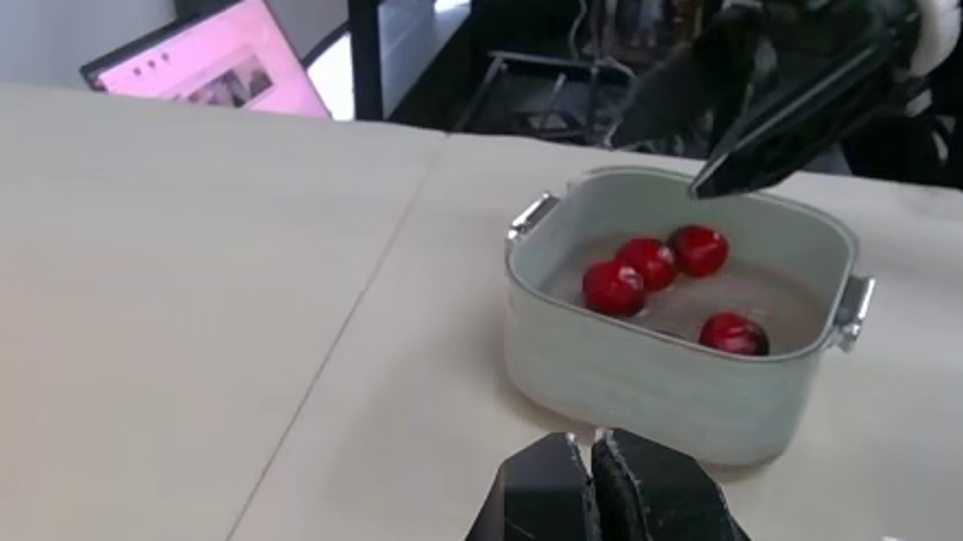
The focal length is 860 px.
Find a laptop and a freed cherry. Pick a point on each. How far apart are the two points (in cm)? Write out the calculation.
Laptop: at (227, 57), depth ≈ 99.5 cm
Freed cherry: at (614, 285), depth ≈ 40.9 cm
Offset in the image plane ≈ 51.0 cm
Depth offset = 99.5 - 40.9 = 58.6 cm
Straight-line distance = sqrt(offset in the image plane^2 + depth offset^2) = sqrt(51.0^2 + 58.6^2) = 77.7 cm
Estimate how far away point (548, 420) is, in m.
0.413
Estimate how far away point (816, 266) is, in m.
0.435
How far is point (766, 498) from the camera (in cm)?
37.9
